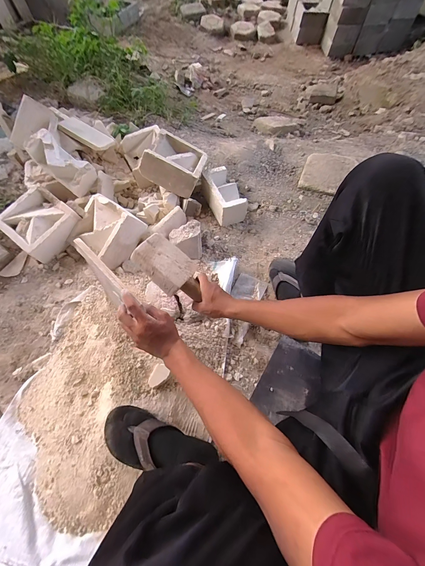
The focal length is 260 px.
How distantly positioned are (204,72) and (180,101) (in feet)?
1.516

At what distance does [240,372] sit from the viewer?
0.721 meters

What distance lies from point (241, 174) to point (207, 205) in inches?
8.35

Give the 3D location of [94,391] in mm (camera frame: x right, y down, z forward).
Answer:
(-304, 278, 655)

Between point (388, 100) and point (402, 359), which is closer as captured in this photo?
point (402, 359)

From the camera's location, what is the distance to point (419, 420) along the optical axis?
27.5cm

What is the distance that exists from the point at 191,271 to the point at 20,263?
644 mm

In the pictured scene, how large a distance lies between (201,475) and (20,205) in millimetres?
990

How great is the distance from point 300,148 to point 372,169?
3.047 ft

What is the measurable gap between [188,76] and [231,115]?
0.476 metres

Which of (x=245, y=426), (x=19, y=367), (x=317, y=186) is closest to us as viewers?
(x=245, y=426)

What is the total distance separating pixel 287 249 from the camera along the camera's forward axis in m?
0.905

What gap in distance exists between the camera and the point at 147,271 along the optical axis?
1.992 ft

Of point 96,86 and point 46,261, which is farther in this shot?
point 96,86

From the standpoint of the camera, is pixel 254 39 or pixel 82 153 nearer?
pixel 82 153

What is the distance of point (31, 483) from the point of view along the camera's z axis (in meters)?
0.594

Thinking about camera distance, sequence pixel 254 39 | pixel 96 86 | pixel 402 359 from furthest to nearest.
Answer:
pixel 254 39, pixel 96 86, pixel 402 359

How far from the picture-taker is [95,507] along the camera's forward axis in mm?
561

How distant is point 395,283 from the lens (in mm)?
401

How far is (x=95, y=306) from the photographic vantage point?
2.486 ft

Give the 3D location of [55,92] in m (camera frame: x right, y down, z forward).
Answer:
(-0.836, -1.014, 1.359)

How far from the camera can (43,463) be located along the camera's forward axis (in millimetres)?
611

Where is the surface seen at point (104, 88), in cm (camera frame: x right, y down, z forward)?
(-55.8, -100.1, 131.3)
